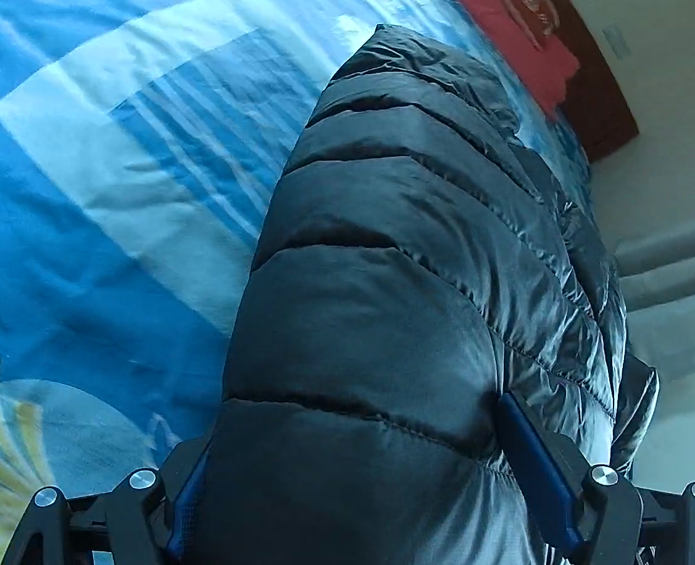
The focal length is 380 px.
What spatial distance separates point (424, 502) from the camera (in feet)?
0.25

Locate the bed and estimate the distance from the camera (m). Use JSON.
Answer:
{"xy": [62, 167], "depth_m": 0.114}

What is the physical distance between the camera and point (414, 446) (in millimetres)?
83

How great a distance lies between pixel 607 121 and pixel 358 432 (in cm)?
194.9

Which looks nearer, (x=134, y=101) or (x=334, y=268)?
(x=334, y=268)

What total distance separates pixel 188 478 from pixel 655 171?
1784 mm

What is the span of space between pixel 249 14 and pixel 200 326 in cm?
22.0

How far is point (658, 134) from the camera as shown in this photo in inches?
49.07

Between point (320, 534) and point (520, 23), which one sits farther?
point (520, 23)

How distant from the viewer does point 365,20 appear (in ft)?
1.16

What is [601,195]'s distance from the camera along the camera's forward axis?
4.388 feet

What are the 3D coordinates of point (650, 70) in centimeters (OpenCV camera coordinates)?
(139.2, -103.6, 112.9)

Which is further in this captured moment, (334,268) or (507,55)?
(507,55)

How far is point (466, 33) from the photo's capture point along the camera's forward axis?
752 millimetres

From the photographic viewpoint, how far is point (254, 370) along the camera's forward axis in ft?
0.30

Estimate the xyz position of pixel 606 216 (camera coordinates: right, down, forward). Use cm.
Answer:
(102.2, -27.9, 123.4)

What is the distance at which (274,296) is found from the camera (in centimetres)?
10.1
